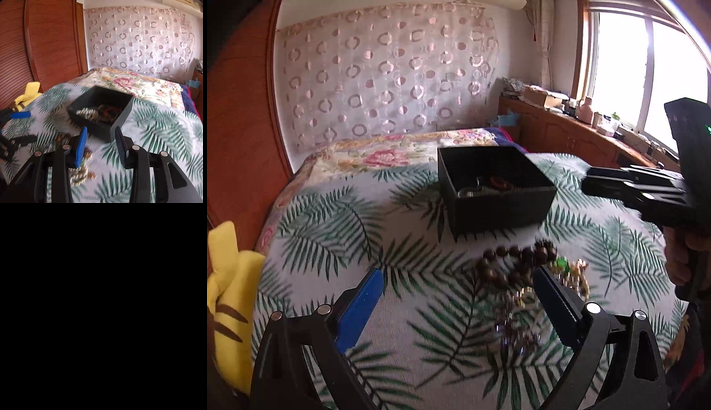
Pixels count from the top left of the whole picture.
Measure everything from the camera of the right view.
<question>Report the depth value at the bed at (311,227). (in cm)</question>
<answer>21.9 cm</answer>
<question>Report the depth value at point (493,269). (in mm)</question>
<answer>190 mm</answer>
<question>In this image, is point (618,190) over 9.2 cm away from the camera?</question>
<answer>yes</answer>
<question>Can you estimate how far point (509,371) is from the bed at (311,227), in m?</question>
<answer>0.295 m</answer>
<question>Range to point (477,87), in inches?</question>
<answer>71.2 in</answer>
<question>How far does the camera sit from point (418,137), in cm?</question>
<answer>127.7 cm</answer>
